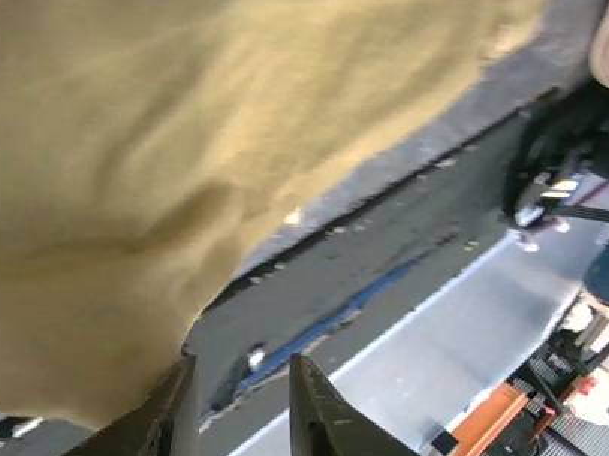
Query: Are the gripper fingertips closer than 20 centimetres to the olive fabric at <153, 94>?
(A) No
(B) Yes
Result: (B) Yes
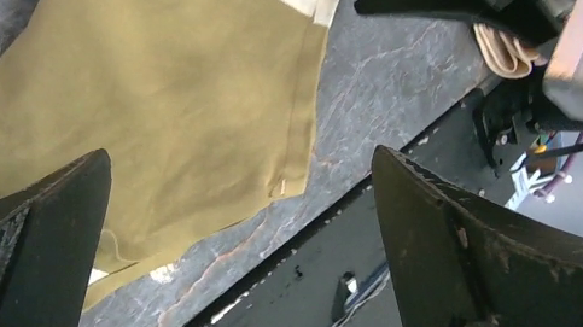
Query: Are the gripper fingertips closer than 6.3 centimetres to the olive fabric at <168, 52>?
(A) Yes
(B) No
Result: (B) No
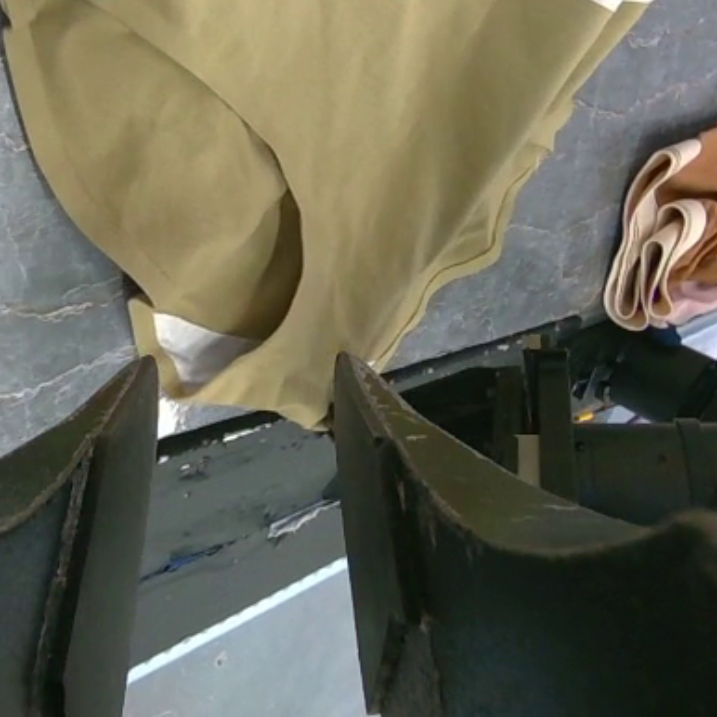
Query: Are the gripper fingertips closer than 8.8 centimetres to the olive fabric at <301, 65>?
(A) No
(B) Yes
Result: (A) No
